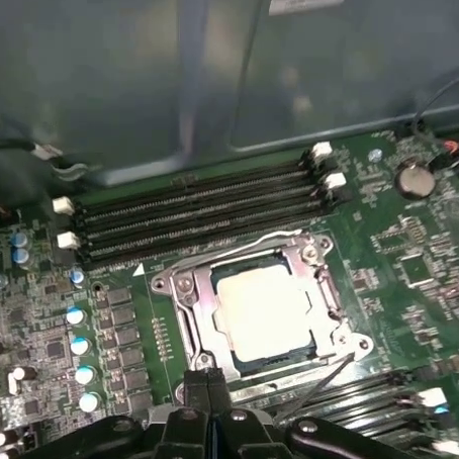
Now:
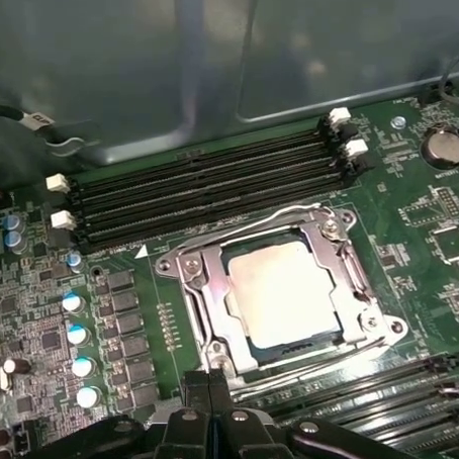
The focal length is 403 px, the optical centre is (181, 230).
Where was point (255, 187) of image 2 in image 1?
[243, 213]
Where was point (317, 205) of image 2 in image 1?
[299, 231]
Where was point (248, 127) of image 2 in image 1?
[239, 155]
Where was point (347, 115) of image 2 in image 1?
[328, 150]
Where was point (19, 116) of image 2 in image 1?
[31, 148]
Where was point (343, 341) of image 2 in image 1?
[316, 356]
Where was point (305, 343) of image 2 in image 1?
[283, 357]
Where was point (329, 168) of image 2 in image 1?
[310, 197]
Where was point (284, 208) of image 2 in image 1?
[269, 233]
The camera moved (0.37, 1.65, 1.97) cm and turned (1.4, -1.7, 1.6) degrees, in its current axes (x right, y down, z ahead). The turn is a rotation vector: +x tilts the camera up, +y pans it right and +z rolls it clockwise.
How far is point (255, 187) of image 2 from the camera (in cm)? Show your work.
Same point in image 1: (243, 213)
Lens distortion: small
Corrected for the turn = (243, 213) rotated by (-1.4, 1.7, -1.6) degrees = (255, 221)
Parallax in y = 221 - 187 = 34 px
Pixels from centre = 221 - 230 = -9 px
Depth = (focal length * move down - pixels from centre * move ahead) / parallax = (403 * 1.65 - (-9) * 1.97) / 34 = (664.95 - (-17.73)) / 34 = 682.68 / 34 = 20.1 cm
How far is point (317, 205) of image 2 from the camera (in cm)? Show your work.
Same point in image 1: (299, 231)
Lens distortion: small
Corrected for the turn = (299, 231) rotated by (-1.4, 1.7, -1.6) degrees = (312, 237)
Parallax in y = 237 - 205 = 32 px
Pixels from centre = 237 - 230 = 7 px
Depth = (focal length * move down - pixels from centre * move ahead) / parallax = (403 * 1.65 - 7 * 1.97) / 32 = (664.95 - 13.79) / 32 = 651.16 / 32 = 20.3 cm
